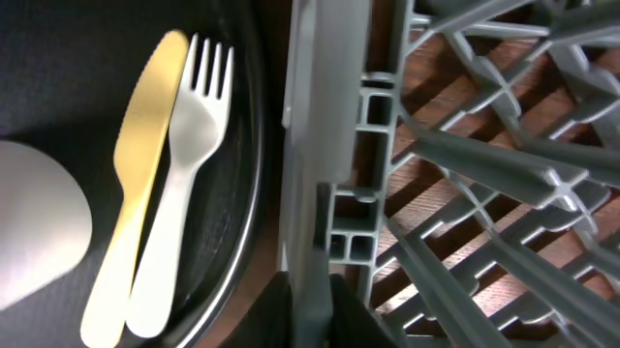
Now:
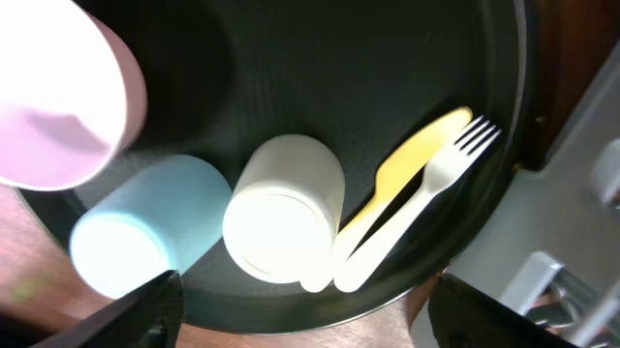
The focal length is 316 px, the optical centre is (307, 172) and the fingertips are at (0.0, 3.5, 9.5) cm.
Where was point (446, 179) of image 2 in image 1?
[201, 143]
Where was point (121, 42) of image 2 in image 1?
out of view
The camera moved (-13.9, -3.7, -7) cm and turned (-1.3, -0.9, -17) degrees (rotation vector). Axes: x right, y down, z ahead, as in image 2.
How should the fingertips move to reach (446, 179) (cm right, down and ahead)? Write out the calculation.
Same point in image 1: (201, 143)
Lens distortion: small
Corrected for the turn = (201, 143) rotated by (1.3, 0.9, 17) degrees = (220, 107)
Disparity in x = 220 - 446 = -226 px
Pixels from centre = 220 - 307 = -87 px
Depth = (focal length × move right - pixels from centre × move ahead) / disparity = (316 × (-13.9) - (-87) × (-7)) / (-226) = (-4392.4 - 609) / (-226) = -5001.4 / (-226) = 22.1 cm
Right of the camera = (x - centre x) × depth / focal length = (446 - 307) × 22.1 / 316 = 9.7 cm
Down from the camera = (y - centre y) × depth / focal length = (179 - 172) × 22.1 / 316 = 0.5 cm
Offset = (right, down, depth) - fingertips = (9.7, 0.5, 22.1) - (0.0, 3.5, 9.5) = (9.7, -3.0, 12.6) cm
Would the fingertips close on that exact spot? no
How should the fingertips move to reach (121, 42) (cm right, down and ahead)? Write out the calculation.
Same point in image 1: out of view, so can't triangulate
Depth by eye ≈ 19.8 cm
Right of the camera ≈ -11.8 cm
Down from the camera ≈ -8.3 cm
Offset = (right, down, depth) - fingertips = (-11.8, -8.3, 19.8) - (0.0, 3.5, 9.5) = (-11.8, -11.8, 10.3) cm
Would the fingertips close on that exact spot? no
